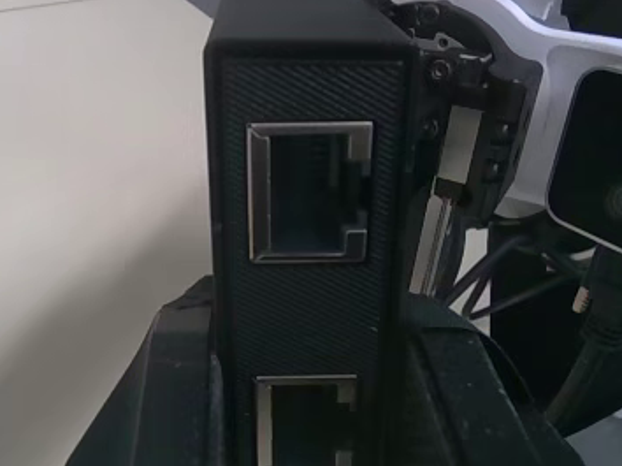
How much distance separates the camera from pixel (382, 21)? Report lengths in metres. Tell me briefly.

From the viewpoint of this photo, pixel (382, 21) is 0.083 metres away.

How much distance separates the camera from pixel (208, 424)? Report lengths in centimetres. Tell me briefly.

The z-distance from the camera to pixel (208, 424) is 6.6 centimetres.

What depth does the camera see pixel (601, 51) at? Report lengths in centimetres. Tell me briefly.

From where the picture was taken, pixel (601, 51) is about 15.6 centimetres away.

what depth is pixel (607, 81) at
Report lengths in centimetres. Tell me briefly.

The distance between the lens and pixel (607, 81) is 15.3 centimetres.

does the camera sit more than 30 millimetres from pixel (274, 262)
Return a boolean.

true

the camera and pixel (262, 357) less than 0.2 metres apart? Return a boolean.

true

